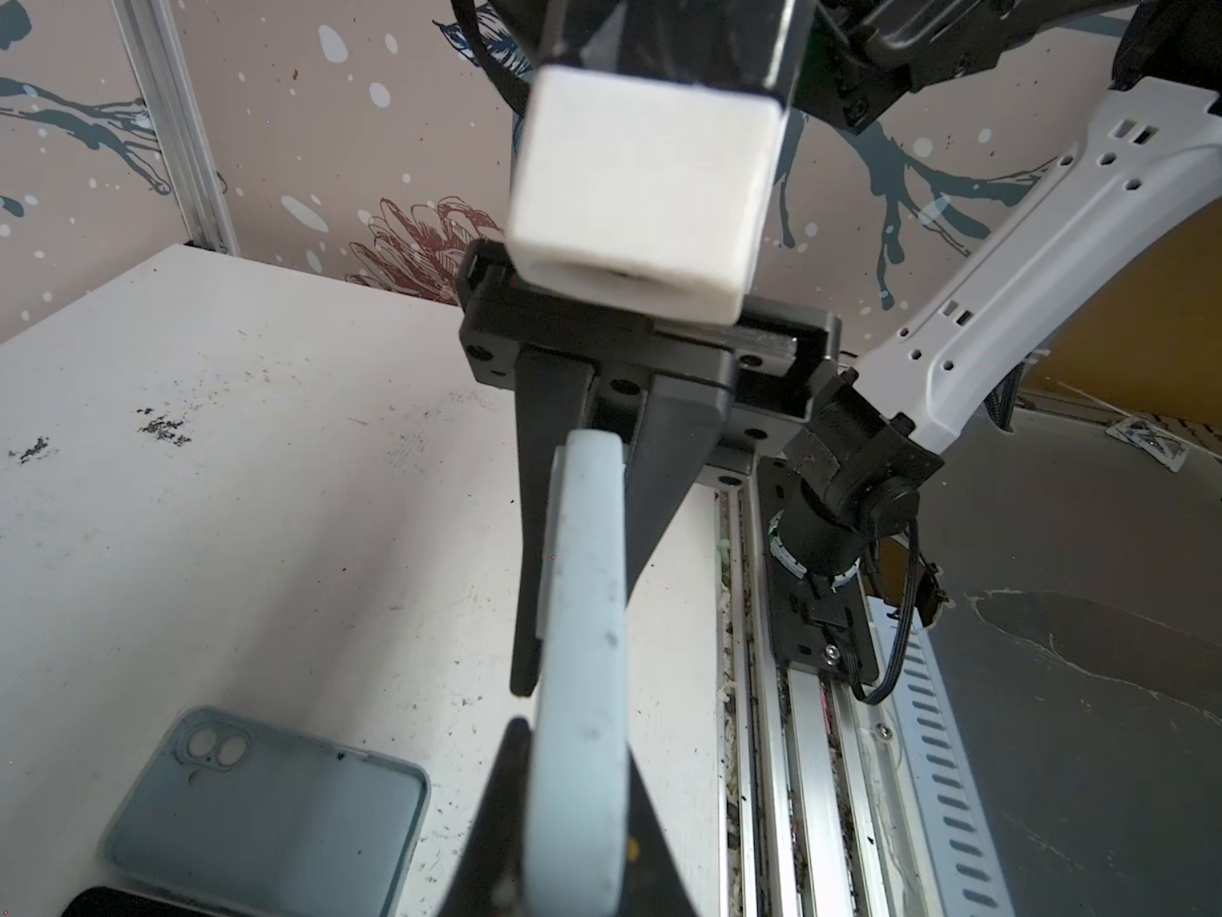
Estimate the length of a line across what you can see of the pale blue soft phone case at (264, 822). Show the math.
True size: about 15.3 cm
Edge pixels: (134, 786), (407, 863)
Size in pixels = sqrt((407 - 134)^2 + (863 - 786)^2) = 284 px
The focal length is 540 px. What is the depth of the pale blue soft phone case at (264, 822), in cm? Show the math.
Depth = focal length * true size / size in pixels = 540 * 15.3 / 284 = 29.1 cm
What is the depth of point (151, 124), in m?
0.651
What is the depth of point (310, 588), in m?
0.385
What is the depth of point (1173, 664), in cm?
41.6
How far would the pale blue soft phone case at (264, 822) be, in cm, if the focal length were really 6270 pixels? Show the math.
Depth = focal length * true size / size in pixels = 6270 * 15.3 / 284 = 337.8 cm
